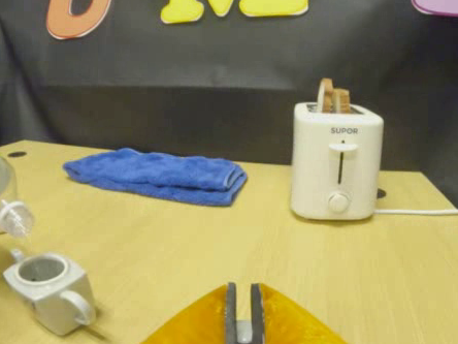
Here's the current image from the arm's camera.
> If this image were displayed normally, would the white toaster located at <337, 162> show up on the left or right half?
right
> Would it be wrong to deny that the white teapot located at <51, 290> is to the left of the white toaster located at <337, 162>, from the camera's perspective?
yes
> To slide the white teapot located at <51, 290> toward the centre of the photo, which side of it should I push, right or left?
left
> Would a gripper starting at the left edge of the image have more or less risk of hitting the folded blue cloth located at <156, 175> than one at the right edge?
more
